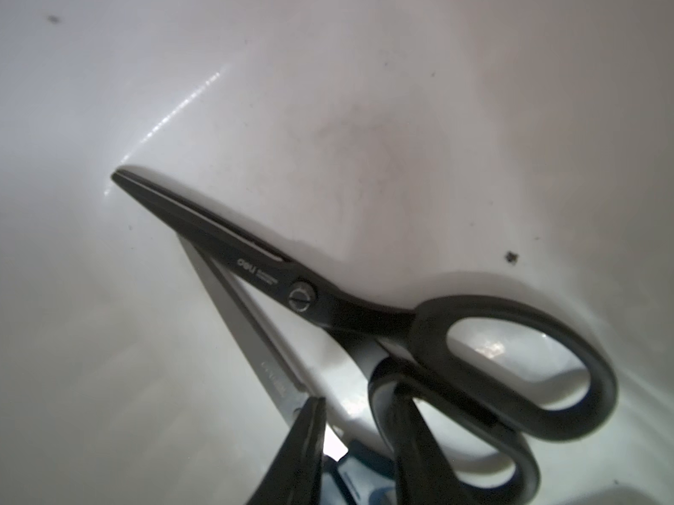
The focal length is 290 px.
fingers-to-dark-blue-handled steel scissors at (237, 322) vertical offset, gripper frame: up: 1.5 centimeters
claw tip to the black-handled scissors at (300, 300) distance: 3.9 centimeters
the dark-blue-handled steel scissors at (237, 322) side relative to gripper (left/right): left
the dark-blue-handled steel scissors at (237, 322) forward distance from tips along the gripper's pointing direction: 2.4 centimeters
